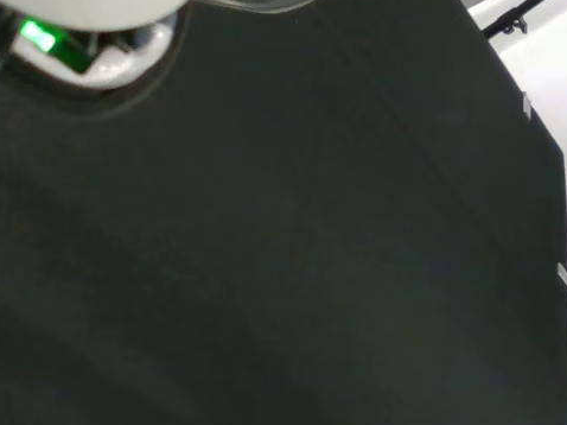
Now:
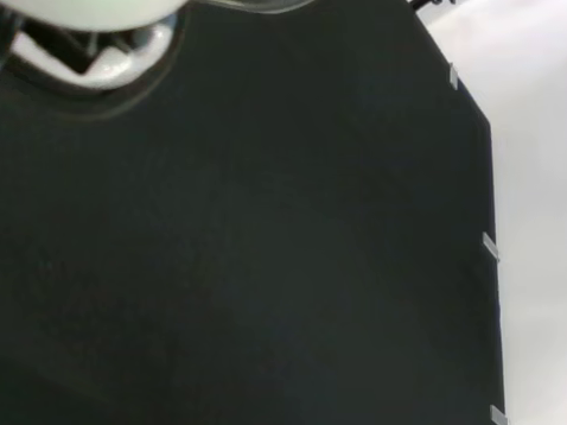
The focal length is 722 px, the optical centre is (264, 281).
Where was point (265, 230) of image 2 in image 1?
[344, 257]
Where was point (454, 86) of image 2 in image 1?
[528, 115]
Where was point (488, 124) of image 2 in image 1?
[561, 154]
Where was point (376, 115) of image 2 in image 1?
[451, 144]
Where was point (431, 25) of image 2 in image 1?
[502, 53]
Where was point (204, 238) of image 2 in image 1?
[287, 262]
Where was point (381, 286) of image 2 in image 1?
[456, 315]
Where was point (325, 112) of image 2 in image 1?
[402, 140]
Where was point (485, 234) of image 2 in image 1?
[560, 264]
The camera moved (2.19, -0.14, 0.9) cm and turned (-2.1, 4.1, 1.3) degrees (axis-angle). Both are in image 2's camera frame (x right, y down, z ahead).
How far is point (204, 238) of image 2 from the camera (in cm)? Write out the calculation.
Match in image 1: (287, 262)
Lens distortion: small
With the camera's turn undone = (287, 262) rotated by (2.1, -4.1, -1.3) degrees = (235, 236)
Disparity in x = 235 - 204 = 31 px
Pixels from centre = 235 - 264 = -29 px
Depth = (focal length · move right - pixels from centre · move ahead) / disparity = (722 · 2.19 - (-29) · 0.9) / 31 = (1581.18 - (-26.1)) / 31 = 1607.28 / 31 = 51.8 cm
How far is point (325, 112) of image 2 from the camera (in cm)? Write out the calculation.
Match in image 1: (402, 140)
Lens distortion: small
With the camera's turn undone = (402, 140) rotated by (2.1, -4.1, -1.3) degrees = (346, 111)
Disparity in x = 346 - 325 = 21 px
Pixels from centre = 346 - 264 = 82 px
Depth = (focal length · move right - pixels from centre · move ahead) / disparity = (722 · 2.19 - 82 · 0.9) / 21 = (1581.18 - 73.8) / 21 = 1507.38 / 21 = 71.8 cm
